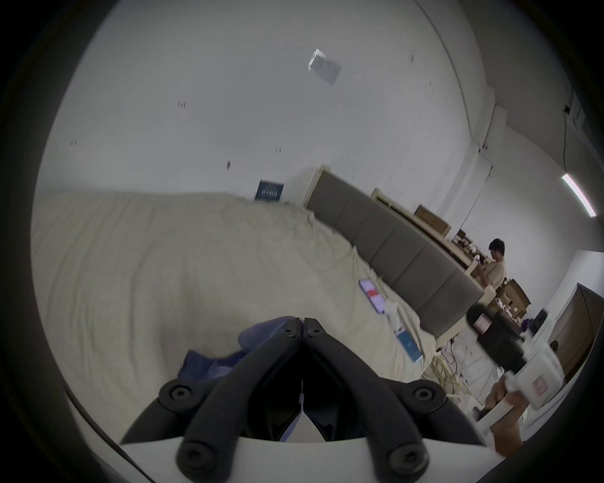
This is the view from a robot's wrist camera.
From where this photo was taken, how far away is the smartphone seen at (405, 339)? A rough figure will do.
~53 centimeters
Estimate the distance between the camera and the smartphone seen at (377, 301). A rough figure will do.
~65 centimeters
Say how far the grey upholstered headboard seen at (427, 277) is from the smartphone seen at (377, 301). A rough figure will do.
~23 centimeters
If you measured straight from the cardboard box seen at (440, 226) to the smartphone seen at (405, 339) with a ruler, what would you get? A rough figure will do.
~275 centimeters
